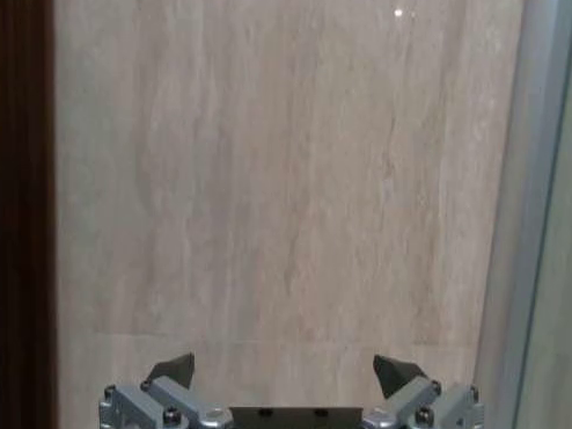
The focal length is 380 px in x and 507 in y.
[request] distance from camera to the spot at pixel 195,139, in inches? Digits only.
[reply] 15.1
[request] Compute the depth of the spot at pixel 305,31 in camera coordinates. Give it in inches. Digits only.
[reply] 15.5
[request] I'd like the distance from the camera to the spot at pixel 266,46. Give it in inches. Digits only.
[reply] 15.3
[request] Compute the depth of the spot at pixel 70,248 in camera coordinates. Give it in inches. Digits only.
[reply] 14.6
